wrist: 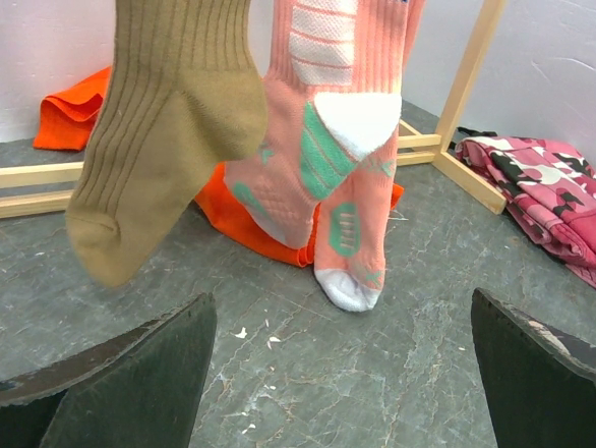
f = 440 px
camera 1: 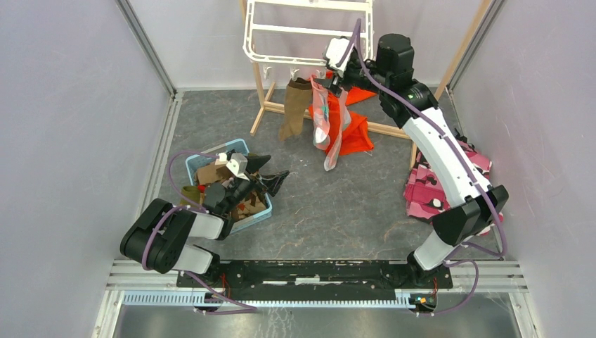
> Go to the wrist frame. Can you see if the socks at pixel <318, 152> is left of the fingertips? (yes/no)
Yes
